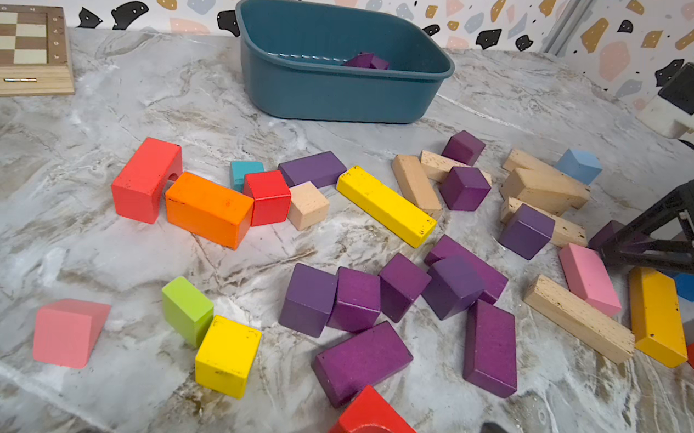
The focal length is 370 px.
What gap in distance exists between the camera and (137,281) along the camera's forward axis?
0.220m

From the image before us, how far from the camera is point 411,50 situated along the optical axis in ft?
1.677

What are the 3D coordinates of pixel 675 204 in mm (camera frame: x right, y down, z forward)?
(242, -8, 321)

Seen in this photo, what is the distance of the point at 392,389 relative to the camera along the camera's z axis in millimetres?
232

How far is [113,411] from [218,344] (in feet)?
0.204

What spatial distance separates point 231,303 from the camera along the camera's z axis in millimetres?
232

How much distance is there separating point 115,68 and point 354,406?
38.5 centimetres

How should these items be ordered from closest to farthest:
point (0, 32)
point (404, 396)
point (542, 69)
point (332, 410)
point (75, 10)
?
1. point (332, 410)
2. point (404, 396)
3. point (0, 32)
4. point (75, 10)
5. point (542, 69)

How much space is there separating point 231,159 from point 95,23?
0.325 meters

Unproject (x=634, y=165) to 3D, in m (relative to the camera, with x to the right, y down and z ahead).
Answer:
(0.377, -0.062, 0.564)

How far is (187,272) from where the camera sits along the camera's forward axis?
0.236m

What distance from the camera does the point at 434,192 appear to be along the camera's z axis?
14.15 inches

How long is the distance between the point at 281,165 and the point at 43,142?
0.639 ft

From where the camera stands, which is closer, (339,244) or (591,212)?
(339,244)

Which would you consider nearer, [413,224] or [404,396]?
[404,396]

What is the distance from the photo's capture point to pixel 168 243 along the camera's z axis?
0.808 feet

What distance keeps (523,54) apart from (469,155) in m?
0.462

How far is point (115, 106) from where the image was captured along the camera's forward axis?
0.324 m

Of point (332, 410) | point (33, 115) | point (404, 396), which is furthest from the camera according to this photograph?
point (33, 115)

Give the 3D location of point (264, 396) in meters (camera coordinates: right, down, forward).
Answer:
(-0.048, 0.096, 0.202)

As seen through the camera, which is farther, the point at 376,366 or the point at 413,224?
the point at 413,224

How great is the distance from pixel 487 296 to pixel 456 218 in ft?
0.303

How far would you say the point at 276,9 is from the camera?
456 millimetres
